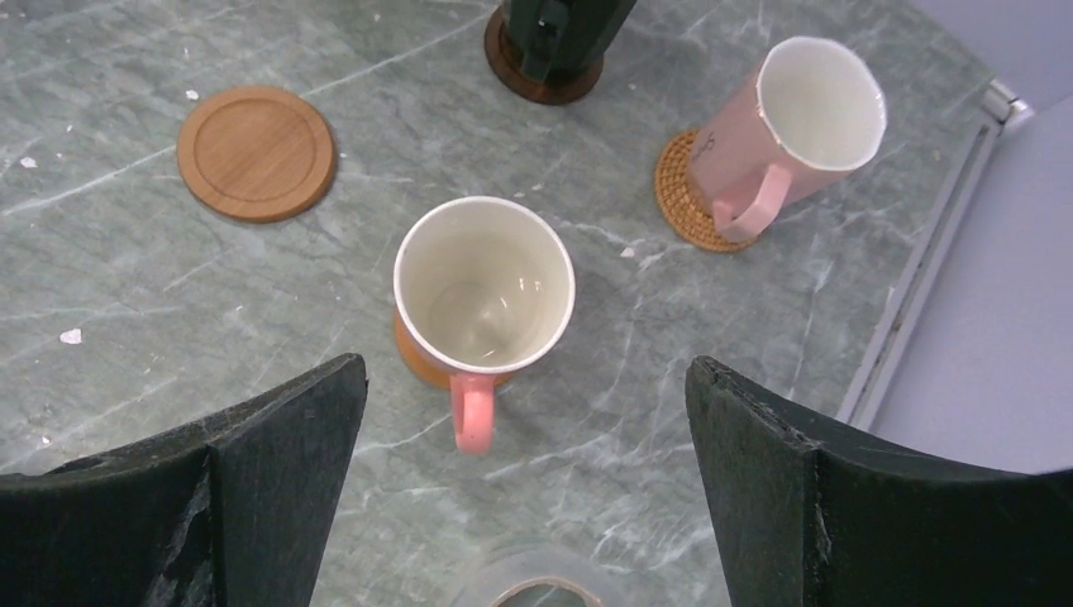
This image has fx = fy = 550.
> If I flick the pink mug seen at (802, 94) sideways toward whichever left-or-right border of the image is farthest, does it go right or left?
left
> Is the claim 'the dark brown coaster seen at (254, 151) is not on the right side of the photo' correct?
yes
